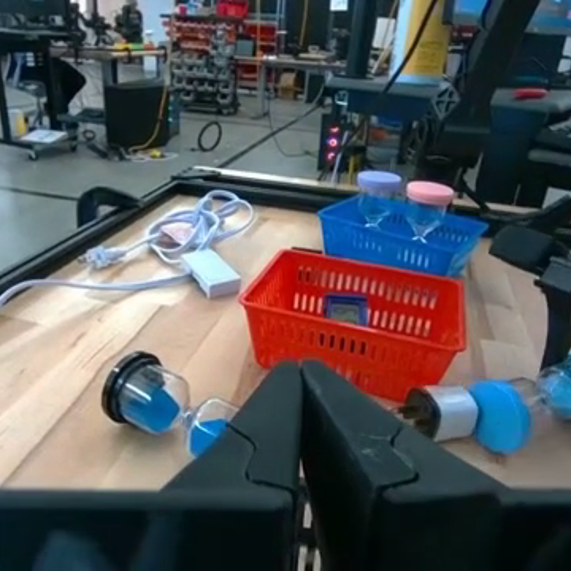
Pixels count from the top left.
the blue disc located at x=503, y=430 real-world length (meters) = 0.044
